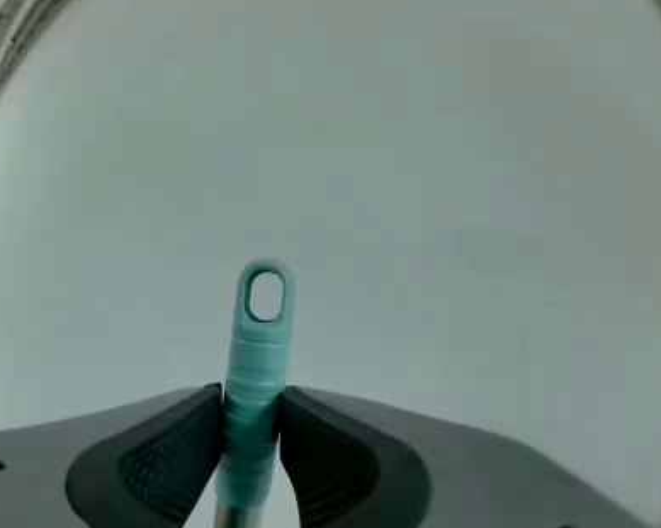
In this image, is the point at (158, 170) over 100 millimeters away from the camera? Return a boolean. True
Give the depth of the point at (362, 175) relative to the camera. Its depth is about 20 centimeters.
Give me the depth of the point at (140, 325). The point at (140, 325) sits about 22 centimeters away.
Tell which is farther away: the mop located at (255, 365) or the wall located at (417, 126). It's the wall.
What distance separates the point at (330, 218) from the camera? About 20 centimeters.
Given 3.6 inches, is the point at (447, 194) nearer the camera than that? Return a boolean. False
